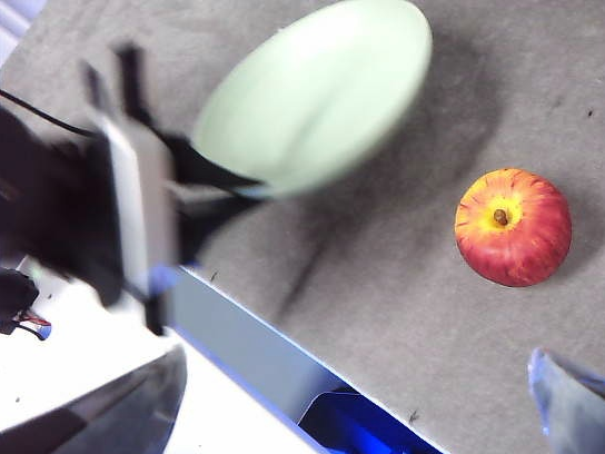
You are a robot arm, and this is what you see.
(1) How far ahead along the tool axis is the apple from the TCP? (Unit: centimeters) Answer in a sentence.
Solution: Ignoring sideways offset, the apple is ahead of the fingertips along the gripper's pointing direction by 16.8 cm.
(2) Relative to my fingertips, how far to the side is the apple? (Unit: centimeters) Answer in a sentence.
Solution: The lateral shift required before the jaws line up with the apple is 8.9 cm to the right.
